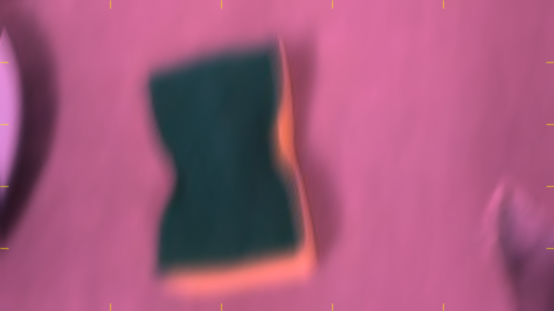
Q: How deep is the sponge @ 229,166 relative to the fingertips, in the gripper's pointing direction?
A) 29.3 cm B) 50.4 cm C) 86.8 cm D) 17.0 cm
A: D)
